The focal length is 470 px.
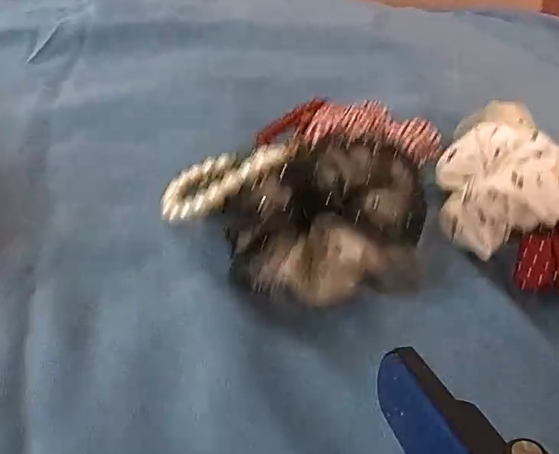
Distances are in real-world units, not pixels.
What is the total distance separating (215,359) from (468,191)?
15.1cm

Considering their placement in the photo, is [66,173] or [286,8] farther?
[286,8]

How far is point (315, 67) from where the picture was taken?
376mm

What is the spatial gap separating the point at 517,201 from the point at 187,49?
28.3cm

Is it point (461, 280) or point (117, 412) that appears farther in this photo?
point (461, 280)

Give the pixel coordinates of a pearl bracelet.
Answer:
[219, 184]

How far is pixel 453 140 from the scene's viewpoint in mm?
330

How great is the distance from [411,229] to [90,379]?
0.486 ft

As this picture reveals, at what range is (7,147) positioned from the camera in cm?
25.3

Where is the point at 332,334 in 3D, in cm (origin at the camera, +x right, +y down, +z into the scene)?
(2.4, 4.7, 20.5)

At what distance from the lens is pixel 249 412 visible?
173mm

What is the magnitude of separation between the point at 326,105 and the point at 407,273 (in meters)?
0.157

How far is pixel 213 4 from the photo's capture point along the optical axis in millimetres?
456

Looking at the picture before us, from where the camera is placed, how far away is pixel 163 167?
265 mm

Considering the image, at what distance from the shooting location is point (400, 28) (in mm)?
483

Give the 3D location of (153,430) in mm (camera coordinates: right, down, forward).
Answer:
(-44, 76, 160)

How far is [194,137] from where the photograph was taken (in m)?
0.287

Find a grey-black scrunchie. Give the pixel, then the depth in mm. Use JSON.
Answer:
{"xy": [326, 230], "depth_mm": 195}

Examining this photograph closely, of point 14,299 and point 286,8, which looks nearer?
point 14,299
